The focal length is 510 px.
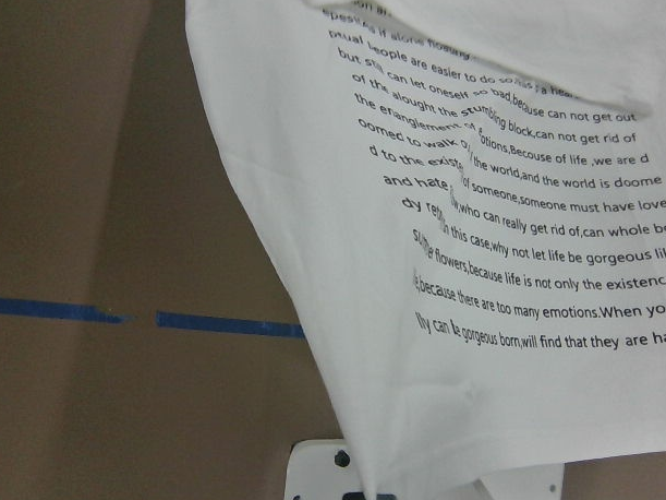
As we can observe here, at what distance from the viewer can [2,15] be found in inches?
12.60

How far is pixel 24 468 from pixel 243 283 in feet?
0.591

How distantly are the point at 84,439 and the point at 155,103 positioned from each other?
229mm

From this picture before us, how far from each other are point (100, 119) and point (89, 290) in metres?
0.114

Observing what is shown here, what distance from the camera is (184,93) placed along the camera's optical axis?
356 millimetres

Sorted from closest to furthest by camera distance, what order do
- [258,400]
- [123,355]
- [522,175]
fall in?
[522,175], [123,355], [258,400]

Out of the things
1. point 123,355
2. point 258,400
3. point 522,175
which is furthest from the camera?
point 258,400

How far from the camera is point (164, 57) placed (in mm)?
352

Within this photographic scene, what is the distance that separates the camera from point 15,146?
0.321m

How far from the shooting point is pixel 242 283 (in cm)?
36.3

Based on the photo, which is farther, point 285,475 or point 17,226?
point 285,475

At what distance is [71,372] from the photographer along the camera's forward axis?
330 mm

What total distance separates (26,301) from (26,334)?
0.82 inches

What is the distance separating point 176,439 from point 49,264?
14.4cm

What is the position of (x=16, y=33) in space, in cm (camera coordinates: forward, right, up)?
(32.3, -20.2, 13.8)

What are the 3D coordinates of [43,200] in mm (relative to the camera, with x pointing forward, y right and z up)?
(326, -186, 32)

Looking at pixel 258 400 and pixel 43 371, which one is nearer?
pixel 43 371

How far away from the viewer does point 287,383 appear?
0.370 meters

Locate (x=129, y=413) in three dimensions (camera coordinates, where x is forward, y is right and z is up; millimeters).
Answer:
(341, -137, -110)

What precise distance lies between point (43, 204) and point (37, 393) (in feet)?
0.396

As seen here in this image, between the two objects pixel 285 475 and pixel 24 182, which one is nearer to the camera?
pixel 24 182

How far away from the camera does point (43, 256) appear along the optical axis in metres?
0.325

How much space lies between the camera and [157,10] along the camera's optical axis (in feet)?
1.153
